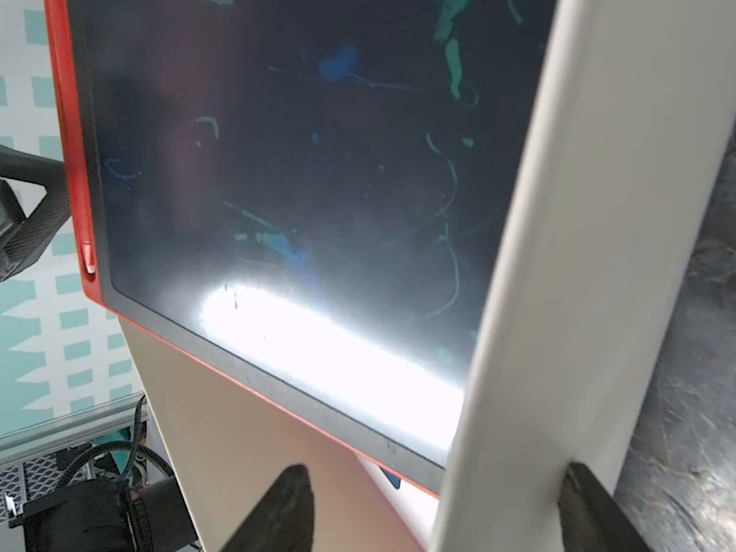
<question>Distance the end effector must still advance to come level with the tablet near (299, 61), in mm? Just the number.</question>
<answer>81</answer>
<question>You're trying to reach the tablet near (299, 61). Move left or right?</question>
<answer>left</answer>
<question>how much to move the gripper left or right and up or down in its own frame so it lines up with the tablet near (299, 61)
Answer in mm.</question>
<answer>left by 41; up by 68</answer>
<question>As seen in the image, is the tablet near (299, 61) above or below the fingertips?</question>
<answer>above</answer>
